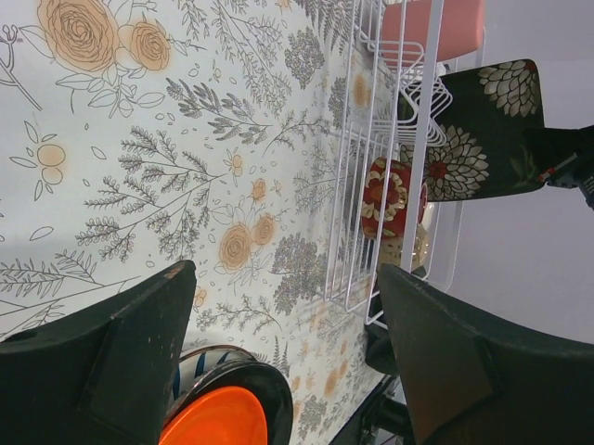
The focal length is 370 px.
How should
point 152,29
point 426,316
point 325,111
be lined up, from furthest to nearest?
point 325,111, point 152,29, point 426,316

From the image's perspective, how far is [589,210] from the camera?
2.582 feet

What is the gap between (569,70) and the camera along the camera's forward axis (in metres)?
0.794

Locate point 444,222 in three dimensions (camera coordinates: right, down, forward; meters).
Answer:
(0.399, -0.007, 0.936)

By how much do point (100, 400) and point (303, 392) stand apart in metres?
0.425

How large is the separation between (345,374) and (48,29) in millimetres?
564

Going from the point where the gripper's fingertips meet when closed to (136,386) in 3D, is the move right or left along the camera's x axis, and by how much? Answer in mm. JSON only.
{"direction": "left", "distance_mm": 39}

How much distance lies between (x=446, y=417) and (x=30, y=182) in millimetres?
195

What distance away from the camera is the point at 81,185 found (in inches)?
7.58

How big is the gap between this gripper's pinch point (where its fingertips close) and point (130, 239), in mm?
121

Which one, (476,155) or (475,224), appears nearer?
(476,155)

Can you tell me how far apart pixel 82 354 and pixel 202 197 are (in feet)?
0.673

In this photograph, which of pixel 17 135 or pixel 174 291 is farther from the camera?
pixel 17 135

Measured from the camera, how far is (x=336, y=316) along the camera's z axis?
51.2cm

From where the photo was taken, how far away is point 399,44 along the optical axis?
1.332ft

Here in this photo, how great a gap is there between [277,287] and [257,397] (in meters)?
0.108

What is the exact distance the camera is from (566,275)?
81.2cm

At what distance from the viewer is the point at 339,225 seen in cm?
47.5

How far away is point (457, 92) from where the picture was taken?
53.3 cm

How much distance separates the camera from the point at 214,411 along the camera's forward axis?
26.4cm

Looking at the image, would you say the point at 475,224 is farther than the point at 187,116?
Yes

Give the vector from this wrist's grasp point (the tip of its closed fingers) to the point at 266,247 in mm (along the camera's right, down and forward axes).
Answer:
(-20, 2, 196)

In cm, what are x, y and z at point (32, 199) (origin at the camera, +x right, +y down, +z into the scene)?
(-12.4, -1.3, 17.4)

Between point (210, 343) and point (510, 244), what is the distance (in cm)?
82.5

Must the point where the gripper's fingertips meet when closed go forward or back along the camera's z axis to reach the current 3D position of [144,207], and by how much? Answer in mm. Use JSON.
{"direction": "forward", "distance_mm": 78}

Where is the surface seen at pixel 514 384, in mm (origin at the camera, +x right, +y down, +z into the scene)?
(38, 27, 60)

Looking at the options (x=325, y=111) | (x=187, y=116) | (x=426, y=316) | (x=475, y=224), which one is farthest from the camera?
(x=475, y=224)
